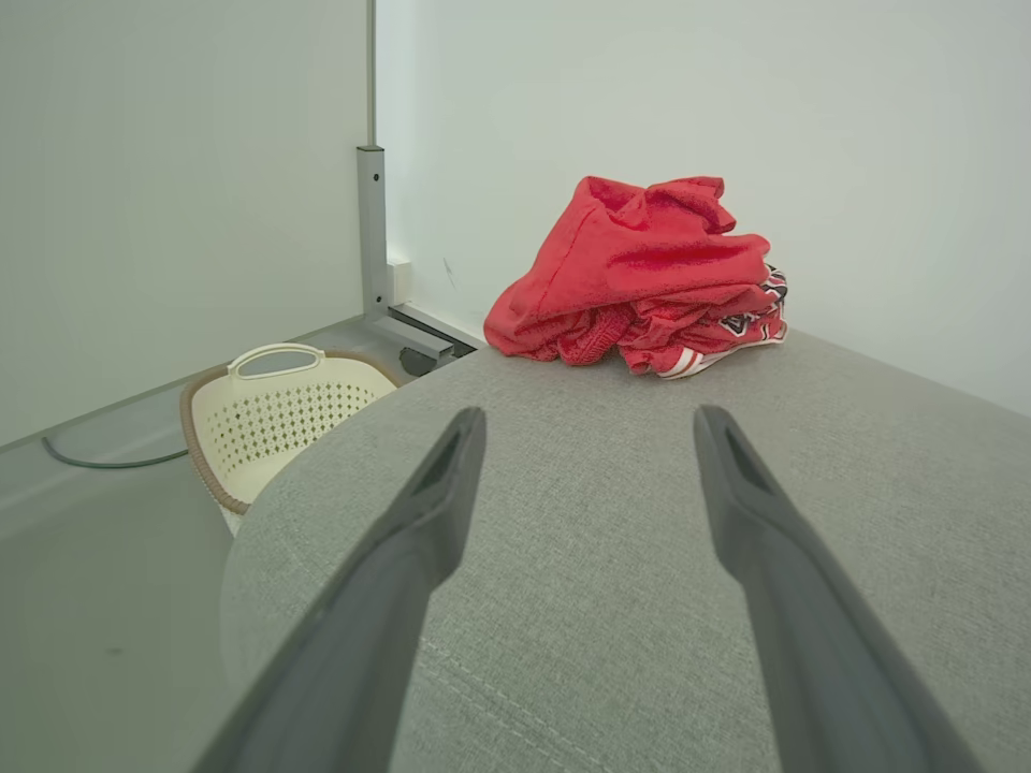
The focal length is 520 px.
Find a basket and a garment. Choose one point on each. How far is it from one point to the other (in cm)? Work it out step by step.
Basket: at (266, 413), depth ≈ 77.8 cm
Garment: at (642, 279), depth ≈ 35.7 cm
Difference in the image plane ≈ 52.7 cm
Depth difference = 77.8 - 35.7 = 42.1 cm
Total distance = √(difference in the image plane² + depth difference²) = √(52.7² + 42.1²) = 67.5 cm
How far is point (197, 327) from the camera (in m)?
0.801
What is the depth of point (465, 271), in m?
1.005
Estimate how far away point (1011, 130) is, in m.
0.553
